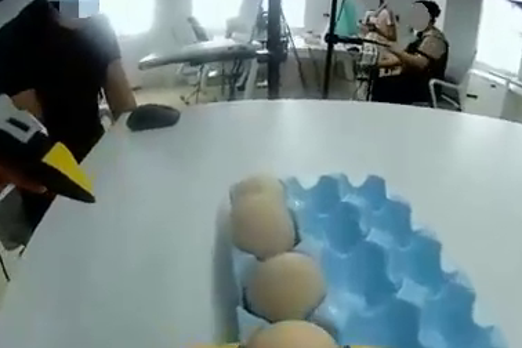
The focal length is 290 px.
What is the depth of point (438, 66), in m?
1.700
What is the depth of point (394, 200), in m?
0.241
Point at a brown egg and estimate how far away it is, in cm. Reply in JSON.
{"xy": [285, 285], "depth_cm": 14.1}
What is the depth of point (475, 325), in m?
0.148
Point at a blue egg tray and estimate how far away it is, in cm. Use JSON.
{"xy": [392, 298], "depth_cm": 15.4}
